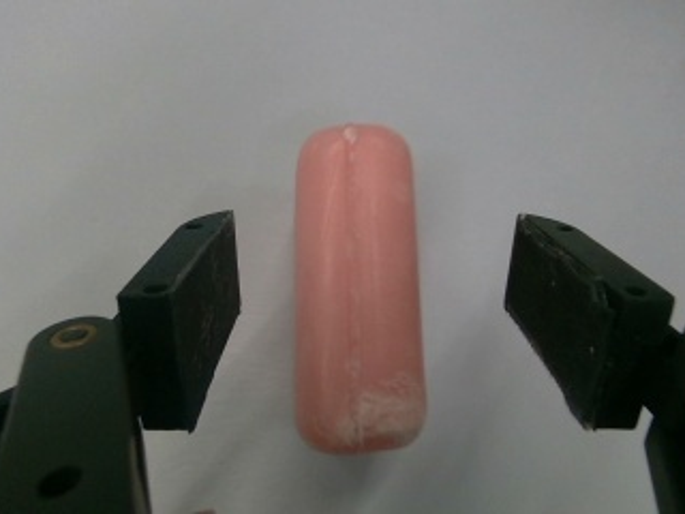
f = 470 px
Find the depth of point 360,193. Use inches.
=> 4.3 in.
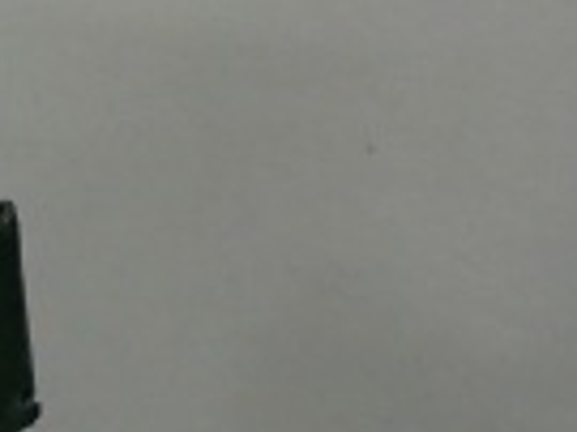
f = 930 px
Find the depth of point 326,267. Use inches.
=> 5.9 in.
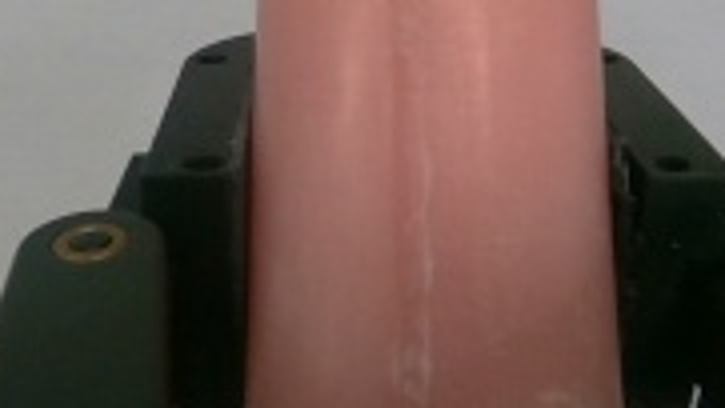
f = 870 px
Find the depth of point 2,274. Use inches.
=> 6.5 in.
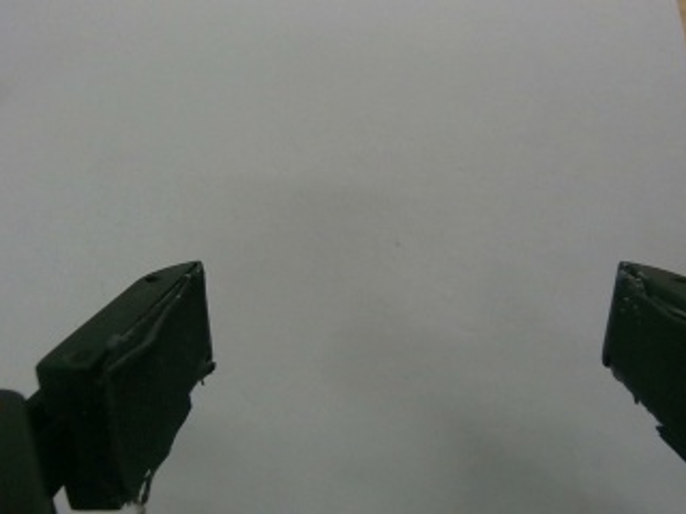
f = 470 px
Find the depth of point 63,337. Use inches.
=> 6.0 in.
